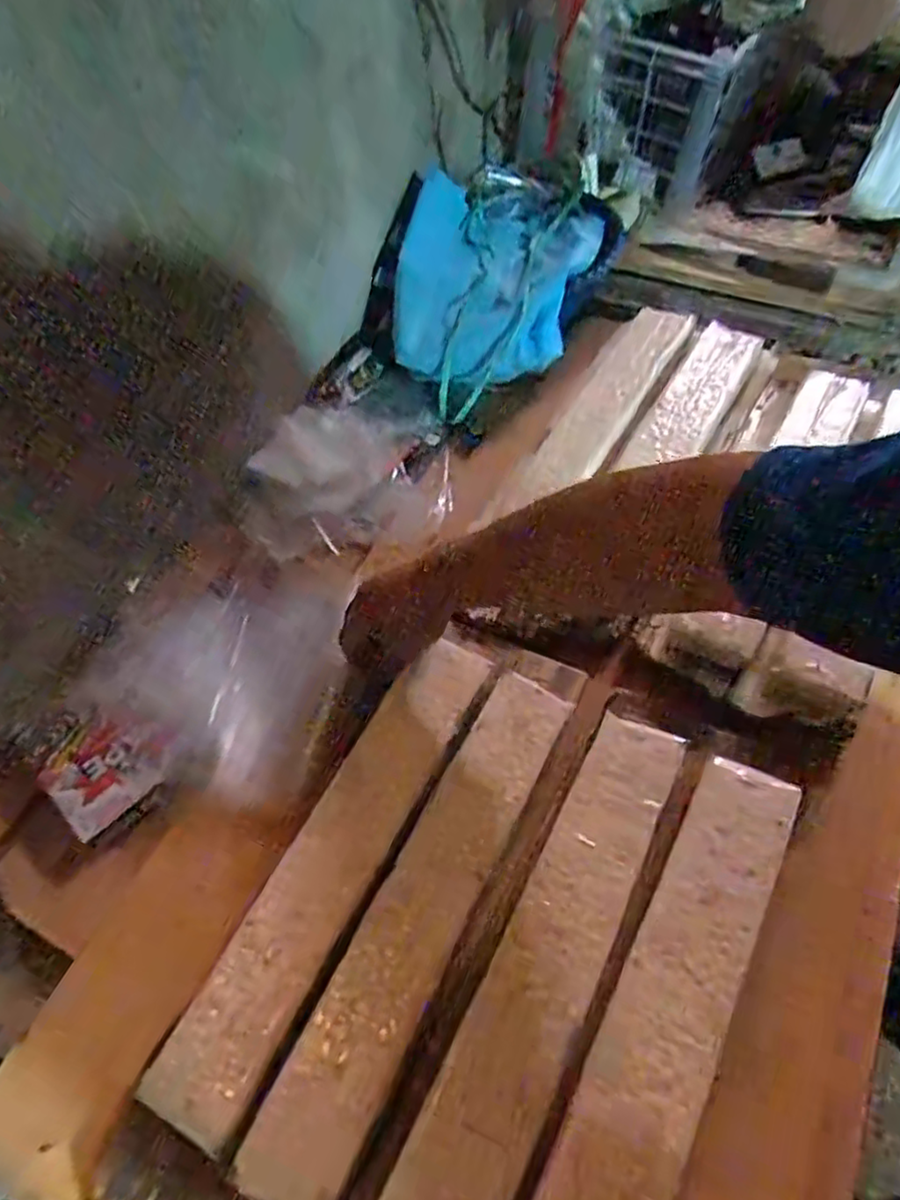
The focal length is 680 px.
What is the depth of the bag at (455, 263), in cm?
86.2
